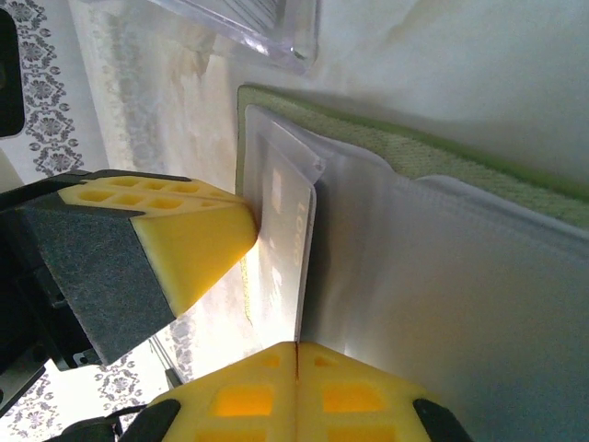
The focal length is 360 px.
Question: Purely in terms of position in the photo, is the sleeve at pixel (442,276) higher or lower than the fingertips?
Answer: higher

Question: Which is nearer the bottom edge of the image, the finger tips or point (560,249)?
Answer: the finger tips

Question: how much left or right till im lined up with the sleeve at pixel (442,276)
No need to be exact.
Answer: 3 centimetres right

